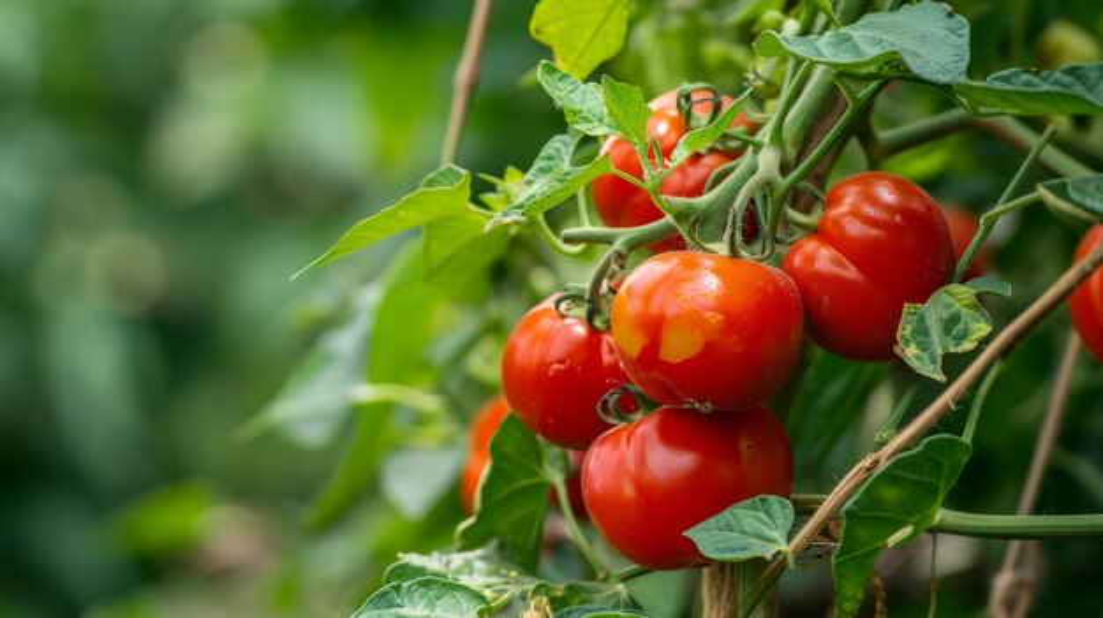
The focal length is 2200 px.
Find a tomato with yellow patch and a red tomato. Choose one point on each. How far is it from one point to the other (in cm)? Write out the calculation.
Tomato with yellow patch: pixel (707, 330), depth ≈ 71.3 cm
Red tomato: pixel (681, 478), depth ≈ 74.1 cm
Offset in the image plane ≈ 5.1 cm
Depth offset = 74.1 - 71.3 = 2.8 cm
Distance = √(offset in the image plane² + depth offset²) = √(5.1² + 2.8²) = 5.8 cm
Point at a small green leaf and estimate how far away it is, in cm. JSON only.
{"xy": [406, 213], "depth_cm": 77.9}
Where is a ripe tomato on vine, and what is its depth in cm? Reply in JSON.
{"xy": [869, 263], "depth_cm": 72.5}
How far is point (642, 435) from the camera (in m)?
0.753
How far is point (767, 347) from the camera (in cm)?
71.3
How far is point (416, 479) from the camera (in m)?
1.104
